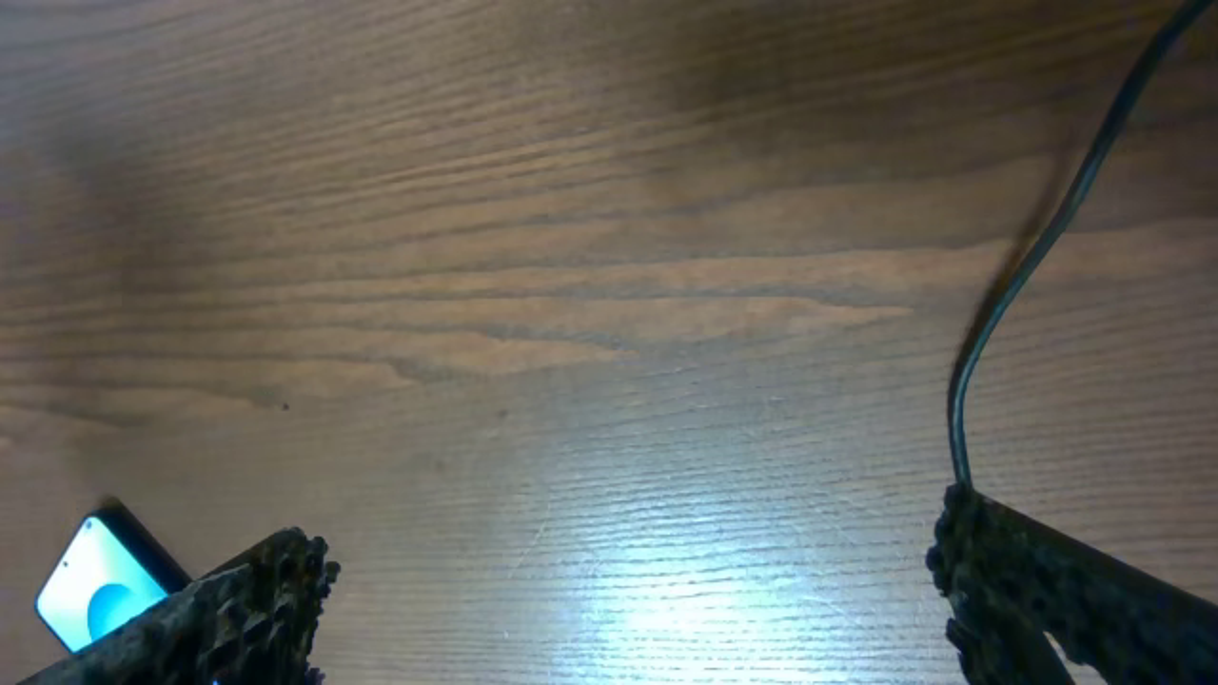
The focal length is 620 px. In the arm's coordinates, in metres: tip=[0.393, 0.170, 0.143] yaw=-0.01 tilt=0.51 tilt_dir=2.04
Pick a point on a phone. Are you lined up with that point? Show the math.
Phone: at (117, 573)
Spot straight below the gripper: (700, 436)
Offset right in the picture ≈ -0.286 m
Offset up in the picture ≈ -0.078 m
Picture right, in the arm's axes = (cos(yaw), sin(yaw)) = (cos(-0.01), sin(-0.01)) = (1.000, -0.010)
Picture up, in the arm's axes = (-sin(yaw), cos(yaw)) = (0.010, 1.000)
Move = offset right × picture right + offset up × picture up = -0.286 × (1.000, -0.010) + (-0.078) × (0.010, 1.000) = (-0.287, -0.075) m
New position = tip + move = (0.393, 0.170) + (-0.287, -0.075) = (0.106, 0.095) m
Distance to move = √((-0.287)² + (-0.075)²) = 0.297 m
Lined up (within 0.02 m)? 0.297 ≥ 0.02, so no
